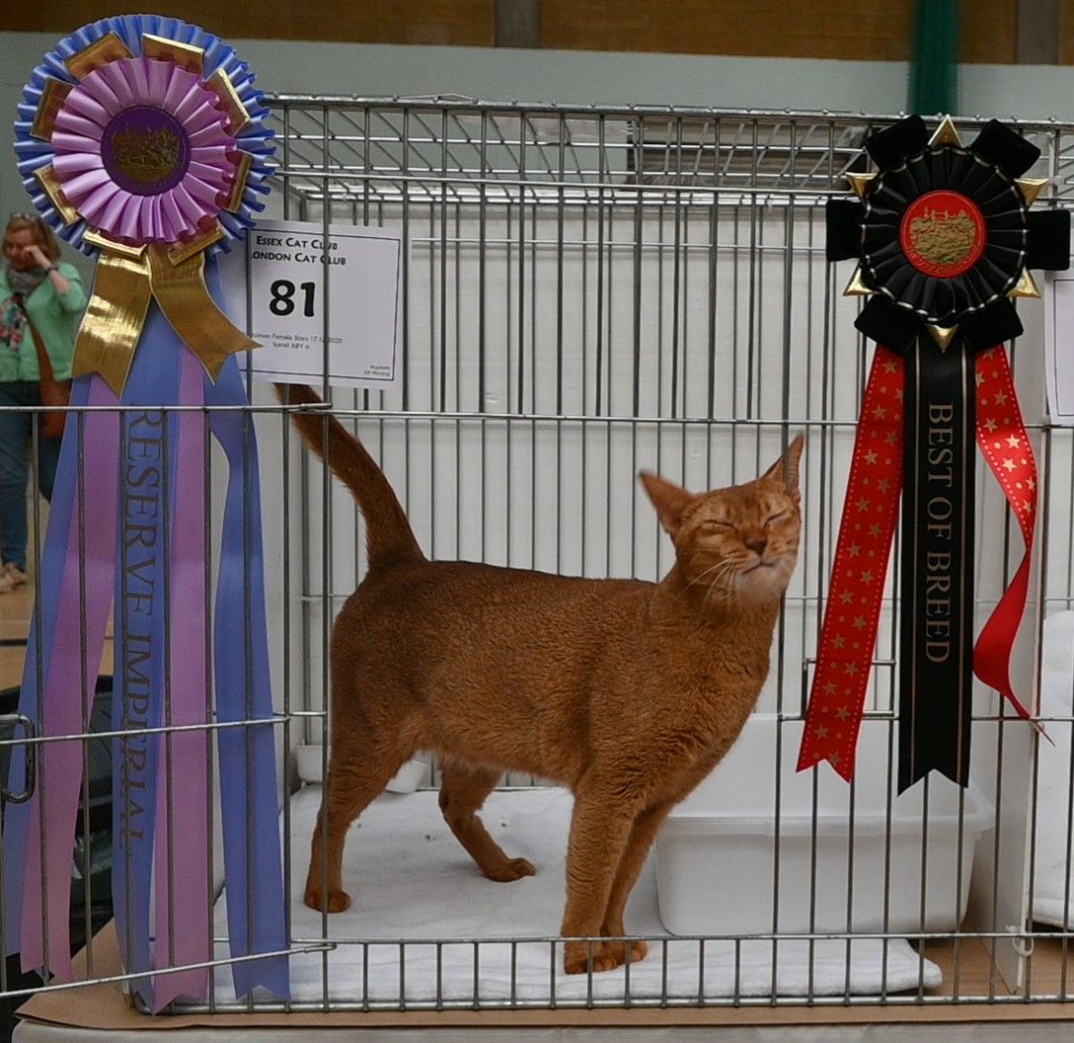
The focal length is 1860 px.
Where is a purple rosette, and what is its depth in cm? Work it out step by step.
Location: (166, 103)
Opposite edges: (20, 108), (272, 148)
Size in the image = √((272 - 20)² + (148 - 108)²) = 255 px
Physical size ≈ 17.5 cm
Distance from the camera = focal length · physical size / size in the image = 1860 · 17.5 / 255 = 127.6 cm
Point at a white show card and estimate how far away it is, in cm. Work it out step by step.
Location: (315, 290)
Opposite edges: (229, 254), (401, 353)
Size in the image = √((401 - 229)² + (353 - 254)²) = 198 px
Physical size ≈ 14.1 cm
Distance from the camera = focal length · physical size / size in the image = 1860 · 14.1 / 198 = 132.5 cm
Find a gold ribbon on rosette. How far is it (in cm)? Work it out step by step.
Location: (133, 306)
Opposite edges: (82, 323), (208, 293)
Size in the image = √((208 - 82)² + (323 - 293)²) = 130 px
Physical size ≈ 9.0 cm
Distance from the camera = focal length · physical size / size in the image = 1860 · 9.0 / 130 = 128.8 cm
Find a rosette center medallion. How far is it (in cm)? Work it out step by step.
Location: (943, 234)
Opposite edges: (938, 192), (948, 279)
Size in the image = √((948 - 938)² + (279 - 192)²) = 88 px
Physical size ≈ 6.2 cm
Distance from the camera = focal length · physical size / size in the image = 1860 · 6.2 / 88 = 131.0 cm
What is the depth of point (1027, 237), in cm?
131.2
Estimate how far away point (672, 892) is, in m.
1.486
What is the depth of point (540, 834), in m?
1.697
